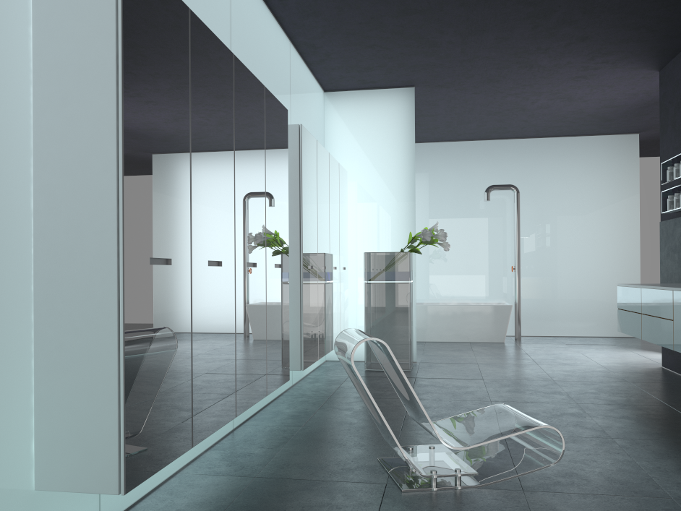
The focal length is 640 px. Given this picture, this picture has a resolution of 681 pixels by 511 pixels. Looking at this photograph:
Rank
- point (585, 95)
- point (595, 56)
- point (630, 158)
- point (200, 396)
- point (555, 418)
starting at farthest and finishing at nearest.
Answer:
1. point (630, 158)
2. point (585, 95)
3. point (595, 56)
4. point (555, 418)
5. point (200, 396)

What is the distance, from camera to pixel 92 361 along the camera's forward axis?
2.54 m

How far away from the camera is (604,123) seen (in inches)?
440

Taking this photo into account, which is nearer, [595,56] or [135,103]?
[135,103]

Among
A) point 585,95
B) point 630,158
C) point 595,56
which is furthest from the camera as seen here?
point 630,158

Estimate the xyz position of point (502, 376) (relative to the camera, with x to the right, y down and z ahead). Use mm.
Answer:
(1904, 1426, 7520)

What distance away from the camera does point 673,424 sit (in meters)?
5.14

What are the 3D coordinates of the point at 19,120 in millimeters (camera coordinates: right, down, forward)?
(-1268, -534, 2529)

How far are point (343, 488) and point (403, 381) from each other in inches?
27.5

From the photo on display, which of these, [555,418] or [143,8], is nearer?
[143,8]

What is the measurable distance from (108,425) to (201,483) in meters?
1.38

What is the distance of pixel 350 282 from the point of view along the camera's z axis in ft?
29.2

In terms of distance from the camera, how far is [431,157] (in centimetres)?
1260

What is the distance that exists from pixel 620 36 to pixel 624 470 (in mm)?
5027

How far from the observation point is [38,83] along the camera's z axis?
8.54ft

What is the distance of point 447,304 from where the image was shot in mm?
11556

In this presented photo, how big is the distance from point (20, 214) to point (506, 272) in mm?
10763

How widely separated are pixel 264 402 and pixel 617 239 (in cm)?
862

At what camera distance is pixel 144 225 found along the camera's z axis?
2713mm

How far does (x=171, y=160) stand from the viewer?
9.82 ft

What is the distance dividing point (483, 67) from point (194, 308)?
19.9ft

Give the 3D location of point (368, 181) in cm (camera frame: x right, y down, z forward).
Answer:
(38, -102, 892)

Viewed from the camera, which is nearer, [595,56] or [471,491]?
[471,491]
